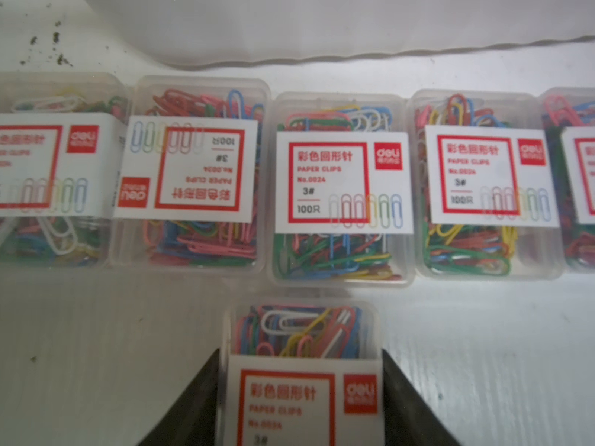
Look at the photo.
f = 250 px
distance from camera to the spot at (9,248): 8.7 cm
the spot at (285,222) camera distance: 8.4 cm
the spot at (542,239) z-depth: 8.5 cm
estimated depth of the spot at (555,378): 9.7 cm
